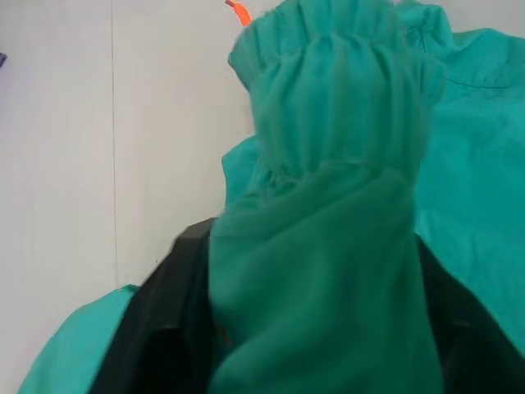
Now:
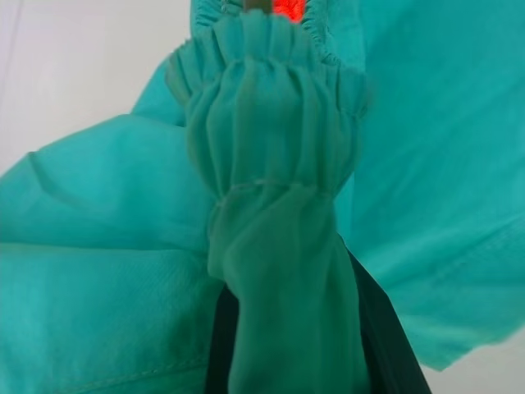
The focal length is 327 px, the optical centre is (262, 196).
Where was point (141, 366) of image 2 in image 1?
out of view
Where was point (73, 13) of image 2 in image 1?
[156, 167]
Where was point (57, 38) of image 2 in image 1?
[148, 192]
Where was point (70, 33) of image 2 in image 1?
[158, 184]
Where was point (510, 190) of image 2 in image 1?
out of view
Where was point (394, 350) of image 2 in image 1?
on the gripper
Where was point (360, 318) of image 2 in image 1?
on the gripper
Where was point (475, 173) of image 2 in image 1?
out of view
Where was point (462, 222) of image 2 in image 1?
out of view
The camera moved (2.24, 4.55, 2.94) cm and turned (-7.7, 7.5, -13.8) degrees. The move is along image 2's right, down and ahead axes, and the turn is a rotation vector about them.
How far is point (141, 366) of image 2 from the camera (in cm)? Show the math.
Match in image 1: out of view, so can't triangulate
Estimated depth: about 7.8 cm
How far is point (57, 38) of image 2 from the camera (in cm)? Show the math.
Match in image 1: (148, 192)
Lens distortion: small
With the camera's turn undone = (148, 192) rotated by (7.7, -7.5, 13.8) degrees = (105, 112)
Disparity in y = 112 - 38 = 74 px
Pixels from centre = 112 - 196 = -84 px
Depth = (focal length * move down - pixels from centre * move ahead) / disparity = (327 * 4.55 - (-84) * 2.94) / 74 = (1487.85 - (-246.96)) / 74 = 1734.81 / 74 = 23.4 cm
